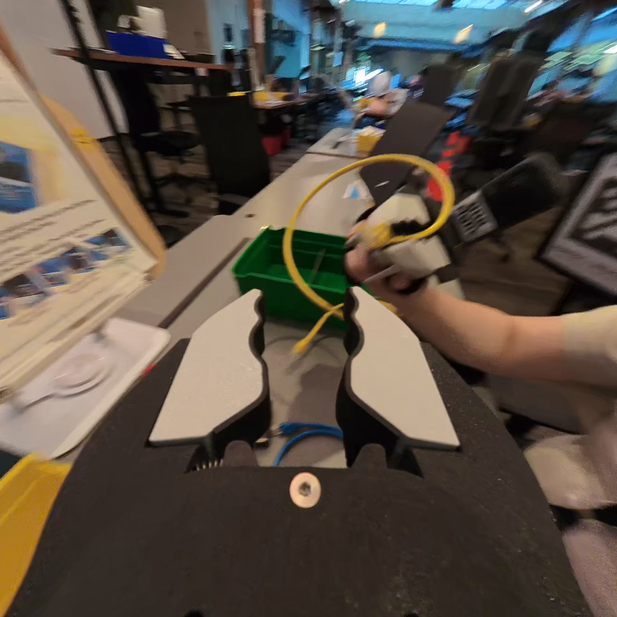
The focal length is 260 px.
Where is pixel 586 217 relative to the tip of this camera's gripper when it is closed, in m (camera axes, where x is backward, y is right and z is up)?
(-0.496, 0.689, 0.217)

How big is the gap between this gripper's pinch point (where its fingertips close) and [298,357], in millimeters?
328

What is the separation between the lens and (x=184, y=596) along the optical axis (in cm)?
3.8

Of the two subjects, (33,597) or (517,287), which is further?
(517,287)

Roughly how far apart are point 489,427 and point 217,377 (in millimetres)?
74

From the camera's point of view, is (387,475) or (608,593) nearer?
(387,475)

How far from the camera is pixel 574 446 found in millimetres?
386

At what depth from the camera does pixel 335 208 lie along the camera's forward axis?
3.543ft

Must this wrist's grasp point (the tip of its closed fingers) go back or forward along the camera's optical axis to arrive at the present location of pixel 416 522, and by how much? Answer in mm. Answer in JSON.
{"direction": "back", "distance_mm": 98}

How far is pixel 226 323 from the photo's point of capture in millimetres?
100

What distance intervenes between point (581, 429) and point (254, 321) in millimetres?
727

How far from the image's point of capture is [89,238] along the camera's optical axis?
319 mm

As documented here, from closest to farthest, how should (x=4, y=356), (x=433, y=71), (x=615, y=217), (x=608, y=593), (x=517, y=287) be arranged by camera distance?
(x=4, y=356), (x=608, y=593), (x=615, y=217), (x=517, y=287), (x=433, y=71)

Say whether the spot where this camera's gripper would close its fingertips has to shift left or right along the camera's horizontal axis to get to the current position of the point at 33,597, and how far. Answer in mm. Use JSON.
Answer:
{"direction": "left", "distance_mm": 41}

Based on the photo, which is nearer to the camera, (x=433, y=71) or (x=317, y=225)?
(x=317, y=225)

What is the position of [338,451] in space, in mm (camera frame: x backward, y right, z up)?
(-346, 41, -190)

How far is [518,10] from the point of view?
4499 mm

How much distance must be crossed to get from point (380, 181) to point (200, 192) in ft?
8.842

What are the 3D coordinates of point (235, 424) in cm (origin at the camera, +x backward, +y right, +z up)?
(-6.5, -1.8, -2.9)

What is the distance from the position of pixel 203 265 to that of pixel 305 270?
25.7cm

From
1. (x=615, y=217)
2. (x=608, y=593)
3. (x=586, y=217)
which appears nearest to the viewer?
(x=608, y=593)

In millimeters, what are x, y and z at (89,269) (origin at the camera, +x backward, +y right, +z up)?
(-315, -266, 47)

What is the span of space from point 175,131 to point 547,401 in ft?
11.385

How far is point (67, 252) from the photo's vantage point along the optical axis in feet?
0.975

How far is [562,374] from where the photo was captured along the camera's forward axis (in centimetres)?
37.6

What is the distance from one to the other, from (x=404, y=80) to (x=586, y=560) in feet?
21.961

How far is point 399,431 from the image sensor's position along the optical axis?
0.209 feet
